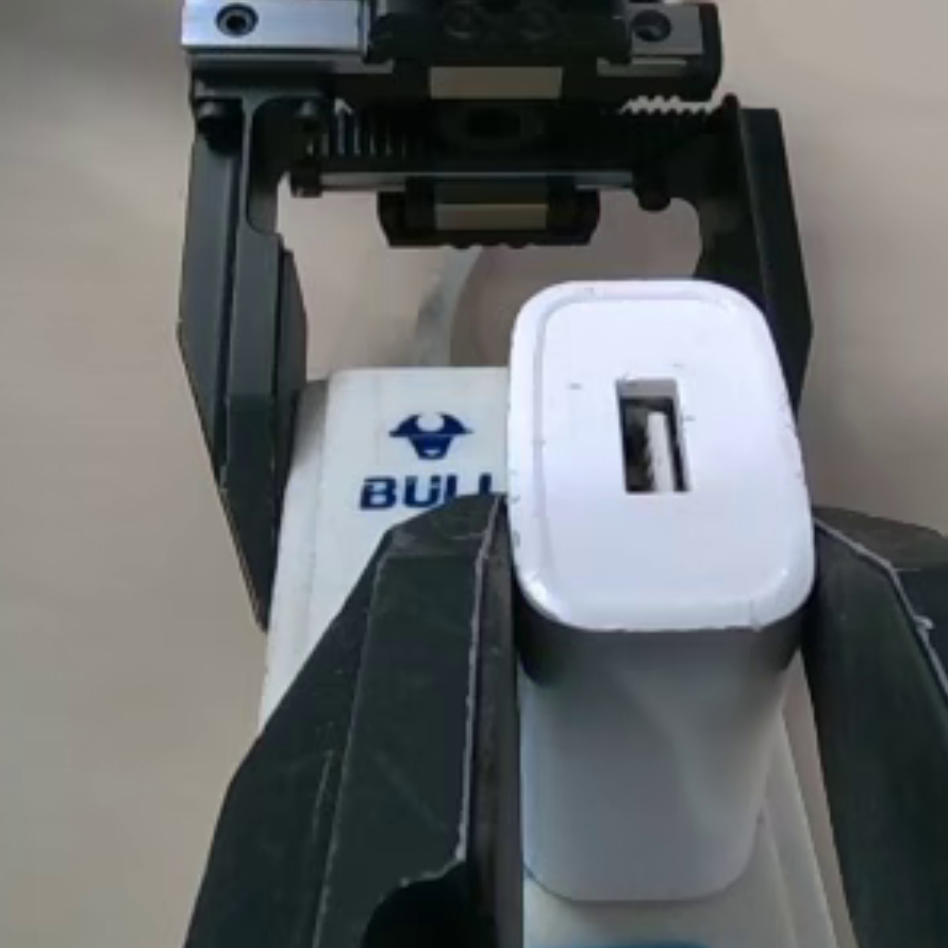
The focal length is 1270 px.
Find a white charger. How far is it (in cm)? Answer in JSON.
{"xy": [659, 512], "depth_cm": 9.3}
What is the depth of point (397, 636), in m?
0.074
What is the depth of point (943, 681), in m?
0.071
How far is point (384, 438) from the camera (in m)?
0.155
